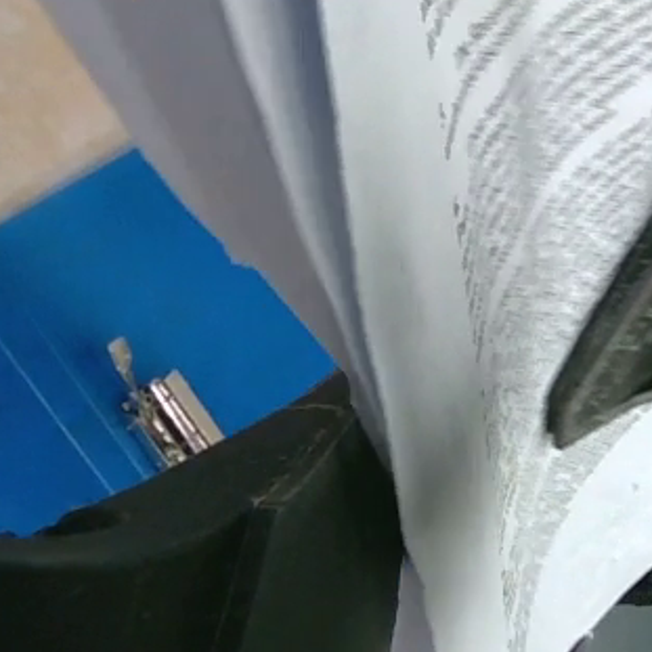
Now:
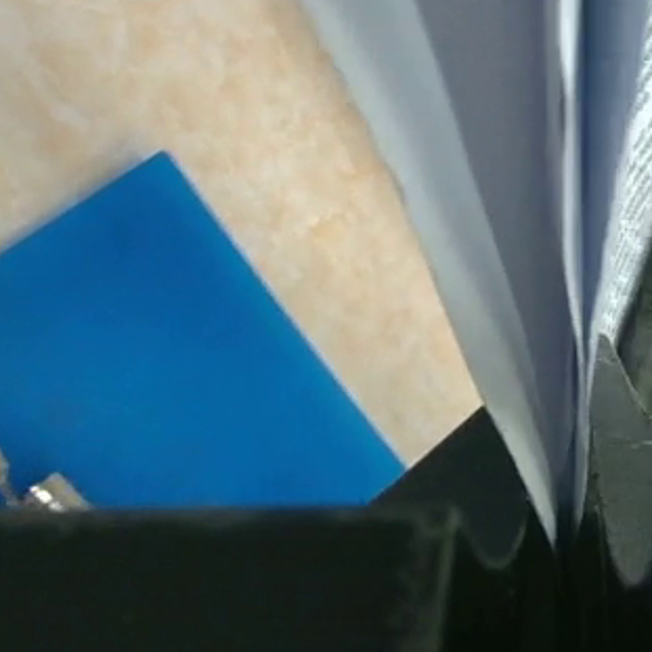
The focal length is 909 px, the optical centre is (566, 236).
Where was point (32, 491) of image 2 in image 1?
[150, 386]
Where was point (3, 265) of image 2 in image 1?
[134, 161]
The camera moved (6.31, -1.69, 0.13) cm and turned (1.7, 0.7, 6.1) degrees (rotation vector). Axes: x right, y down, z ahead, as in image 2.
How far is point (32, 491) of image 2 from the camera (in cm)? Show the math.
In image 1: (150, 386)
Lens distortion: too large to triangulate
Estimated depth: about 45.1 cm
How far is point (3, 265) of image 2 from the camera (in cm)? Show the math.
In image 1: (134, 161)
Lens distortion: too large to triangulate
Estimated depth: about 49.0 cm
